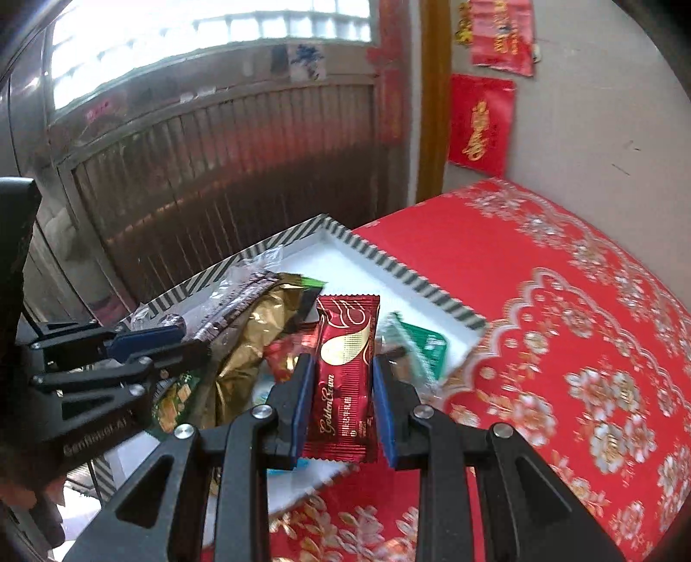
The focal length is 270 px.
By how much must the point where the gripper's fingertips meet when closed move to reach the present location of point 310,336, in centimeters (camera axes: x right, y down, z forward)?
(-2.2, -0.7, 4.1)

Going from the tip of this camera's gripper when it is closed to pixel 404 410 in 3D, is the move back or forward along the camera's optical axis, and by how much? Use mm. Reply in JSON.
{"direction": "back", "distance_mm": 48}

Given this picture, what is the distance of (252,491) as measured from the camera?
0.151 feet

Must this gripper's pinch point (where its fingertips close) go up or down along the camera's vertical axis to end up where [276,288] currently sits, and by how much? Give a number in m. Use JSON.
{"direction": "up", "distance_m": 0.039}

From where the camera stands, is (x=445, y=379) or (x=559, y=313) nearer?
(x=445, y=379)

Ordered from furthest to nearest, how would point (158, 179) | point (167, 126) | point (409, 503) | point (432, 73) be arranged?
point (432, 73) > point (158, 179) > point (167, 126) > point (409, 503)

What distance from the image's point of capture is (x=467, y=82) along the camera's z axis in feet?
1.482

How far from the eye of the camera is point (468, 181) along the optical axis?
0.621 metres

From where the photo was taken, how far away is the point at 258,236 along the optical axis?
0.512 metres

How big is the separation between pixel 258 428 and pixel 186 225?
44.6 centimetres

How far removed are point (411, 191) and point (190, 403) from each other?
0.712 m

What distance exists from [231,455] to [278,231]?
51.9 cm

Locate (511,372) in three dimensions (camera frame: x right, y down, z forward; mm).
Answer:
(146, 69, 189)

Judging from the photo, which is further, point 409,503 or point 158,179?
point 158,179

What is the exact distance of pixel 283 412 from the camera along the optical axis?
0.262 ft

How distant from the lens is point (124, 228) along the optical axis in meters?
0.322

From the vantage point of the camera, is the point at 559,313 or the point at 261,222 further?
the point at 261,222

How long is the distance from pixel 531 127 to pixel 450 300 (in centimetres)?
54.3

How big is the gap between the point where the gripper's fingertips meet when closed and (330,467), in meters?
0.083

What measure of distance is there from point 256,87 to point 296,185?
21.8 centimetres

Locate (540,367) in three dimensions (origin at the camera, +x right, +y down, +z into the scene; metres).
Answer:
(0.182, 0.069, 0.187)

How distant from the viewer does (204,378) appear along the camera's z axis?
161 millimetres

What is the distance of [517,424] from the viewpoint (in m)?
0.156

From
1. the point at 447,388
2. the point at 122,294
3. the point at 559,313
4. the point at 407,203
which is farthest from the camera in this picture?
the point at 407,203

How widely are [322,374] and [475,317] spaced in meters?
0.137

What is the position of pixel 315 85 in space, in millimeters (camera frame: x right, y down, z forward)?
(-51, -382, 382)

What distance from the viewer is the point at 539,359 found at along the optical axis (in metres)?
0.193
